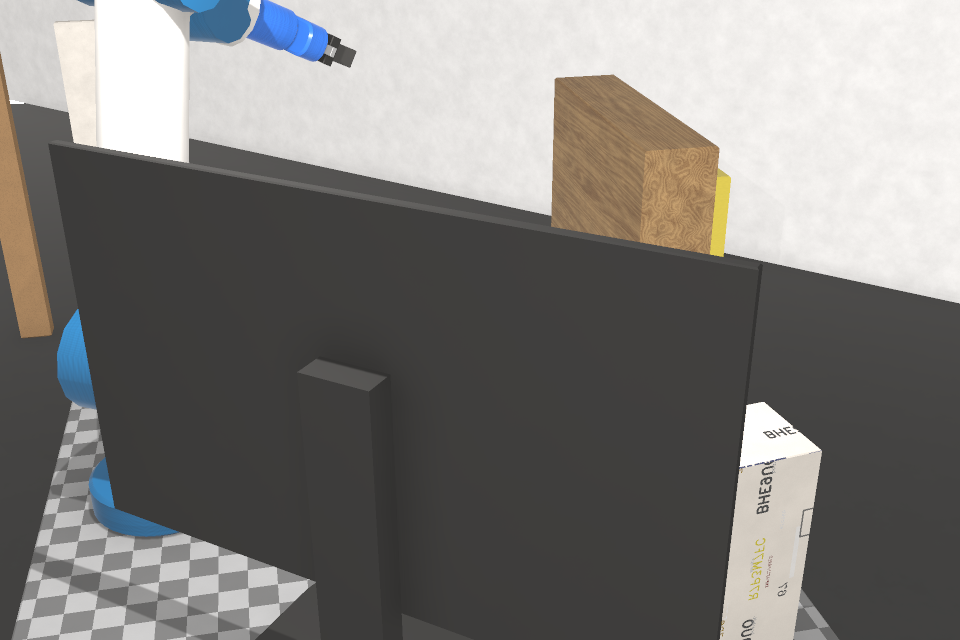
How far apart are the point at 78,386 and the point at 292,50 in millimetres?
449

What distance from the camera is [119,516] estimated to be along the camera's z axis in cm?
98.8

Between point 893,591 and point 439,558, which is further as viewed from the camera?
point 893,591

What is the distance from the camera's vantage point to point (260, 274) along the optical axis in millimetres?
714

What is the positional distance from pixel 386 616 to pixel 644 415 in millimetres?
261

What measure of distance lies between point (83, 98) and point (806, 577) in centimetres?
314.7

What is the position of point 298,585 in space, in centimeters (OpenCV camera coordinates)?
(-15.7, 23.0, 93.5)

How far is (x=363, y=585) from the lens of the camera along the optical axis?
74.5 cm

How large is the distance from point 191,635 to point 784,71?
2.606 metres

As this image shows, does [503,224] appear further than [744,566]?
No

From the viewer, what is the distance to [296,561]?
2.660ft

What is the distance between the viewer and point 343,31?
12.717ft

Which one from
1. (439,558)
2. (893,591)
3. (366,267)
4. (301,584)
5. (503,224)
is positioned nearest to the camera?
(503,224)

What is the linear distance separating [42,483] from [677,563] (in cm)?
189.8

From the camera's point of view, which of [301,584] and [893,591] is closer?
[301,584]

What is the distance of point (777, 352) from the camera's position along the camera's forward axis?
274.4 centimetres

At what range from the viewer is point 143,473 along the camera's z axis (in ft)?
2.816

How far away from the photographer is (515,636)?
732mm

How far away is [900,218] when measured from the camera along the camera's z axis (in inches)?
118.60

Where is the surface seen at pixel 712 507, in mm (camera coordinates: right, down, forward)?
(133, 107, 616)

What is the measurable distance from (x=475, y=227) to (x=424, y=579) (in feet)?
0.890

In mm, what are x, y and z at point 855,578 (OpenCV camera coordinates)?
(675, 465, 1944)

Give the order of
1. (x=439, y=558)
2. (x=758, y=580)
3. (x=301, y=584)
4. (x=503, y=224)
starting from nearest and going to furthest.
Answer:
1. (x=503, y=224)
2. (x=439, y=558)
3. (x=758, y=580)
4. (x=301, y=584)
